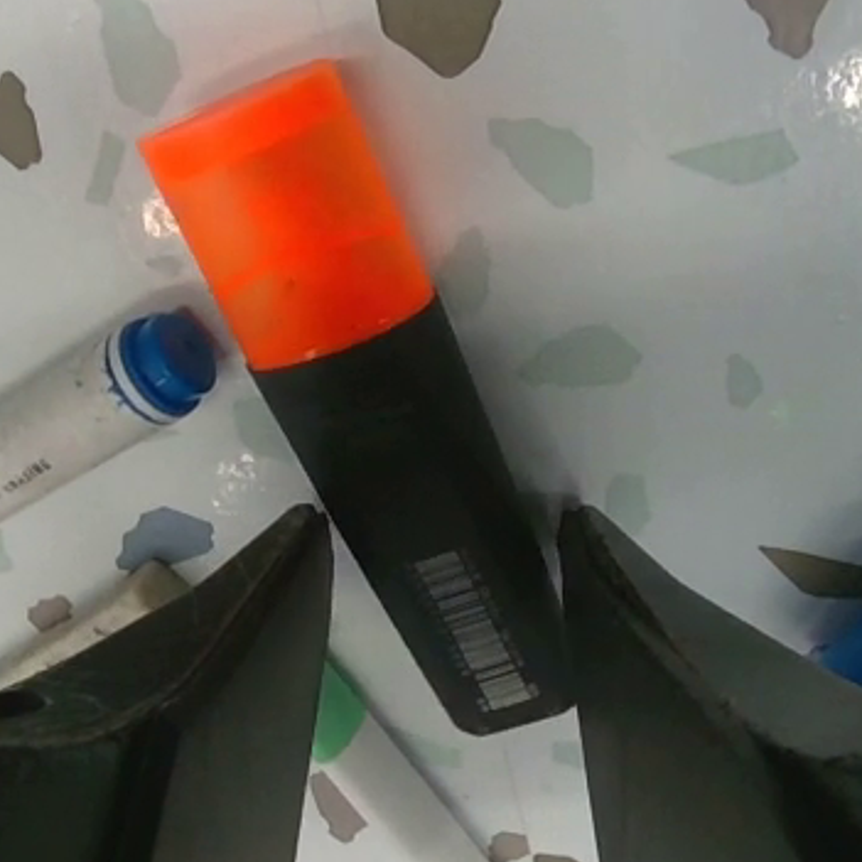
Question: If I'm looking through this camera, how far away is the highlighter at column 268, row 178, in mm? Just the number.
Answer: 113

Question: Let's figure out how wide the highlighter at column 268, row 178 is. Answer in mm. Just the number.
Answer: 26

